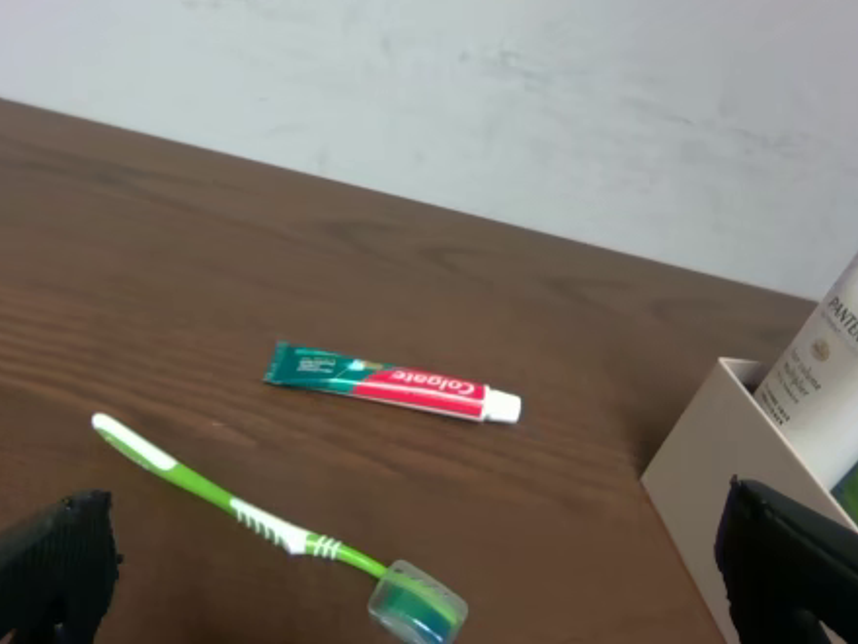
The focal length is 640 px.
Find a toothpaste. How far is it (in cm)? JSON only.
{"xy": [311, 369], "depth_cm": 36.1}
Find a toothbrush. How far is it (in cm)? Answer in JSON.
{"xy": [420, 607], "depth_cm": 25.2}
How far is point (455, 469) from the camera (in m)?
0.339
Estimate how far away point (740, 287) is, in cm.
63.6
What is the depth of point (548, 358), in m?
0.449
